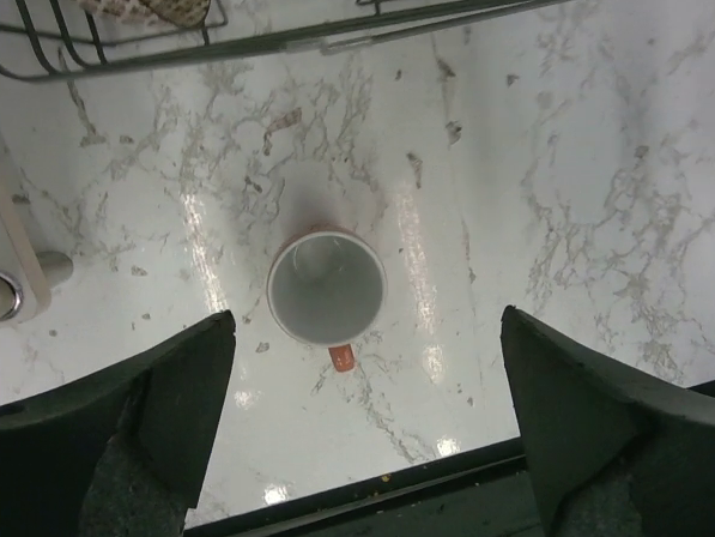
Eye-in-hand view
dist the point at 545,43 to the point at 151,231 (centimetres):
32
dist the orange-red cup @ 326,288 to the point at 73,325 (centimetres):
18
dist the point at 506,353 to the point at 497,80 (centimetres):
26
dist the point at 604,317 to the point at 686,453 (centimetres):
38
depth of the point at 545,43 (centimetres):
34
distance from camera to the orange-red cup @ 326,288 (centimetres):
34
